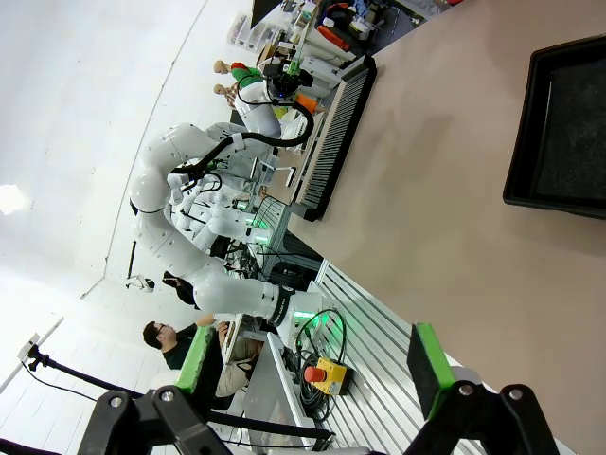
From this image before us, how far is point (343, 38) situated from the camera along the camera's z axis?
378.3 cm

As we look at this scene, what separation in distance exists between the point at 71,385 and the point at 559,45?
371.3cm

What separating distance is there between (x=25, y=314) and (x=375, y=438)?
4194mm

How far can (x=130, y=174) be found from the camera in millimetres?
4723

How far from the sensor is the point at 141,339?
385.2cm

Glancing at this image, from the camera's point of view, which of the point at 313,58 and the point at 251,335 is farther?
the point at 313,58

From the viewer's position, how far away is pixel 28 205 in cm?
427.1

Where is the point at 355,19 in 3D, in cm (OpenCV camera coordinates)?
(65.1, -272.3, 369.5)

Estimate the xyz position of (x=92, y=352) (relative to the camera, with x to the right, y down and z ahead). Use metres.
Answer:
(-2.344, 1.300, 3.108)

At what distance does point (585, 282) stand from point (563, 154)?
0.410 feet

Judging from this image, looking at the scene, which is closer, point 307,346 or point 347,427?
point 347,427

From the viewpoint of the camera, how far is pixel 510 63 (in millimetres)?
362

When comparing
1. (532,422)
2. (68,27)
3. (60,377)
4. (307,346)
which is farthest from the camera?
(68,27)

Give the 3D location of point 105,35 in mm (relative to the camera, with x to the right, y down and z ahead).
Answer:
(-3112, -3115, 4045)

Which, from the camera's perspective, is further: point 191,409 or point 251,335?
point 251,335

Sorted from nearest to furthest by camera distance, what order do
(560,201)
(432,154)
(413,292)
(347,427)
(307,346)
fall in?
(560,201), (413,292), (432,154), (347,427), (307,346)

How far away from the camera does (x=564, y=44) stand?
244mm

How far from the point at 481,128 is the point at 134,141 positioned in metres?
5.232

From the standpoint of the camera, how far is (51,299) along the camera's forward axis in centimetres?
357.9

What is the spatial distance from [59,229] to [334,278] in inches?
211.59

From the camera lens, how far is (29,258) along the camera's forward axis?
413.5 centimetres

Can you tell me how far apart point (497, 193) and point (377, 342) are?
0.486m

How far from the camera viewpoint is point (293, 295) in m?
1.028
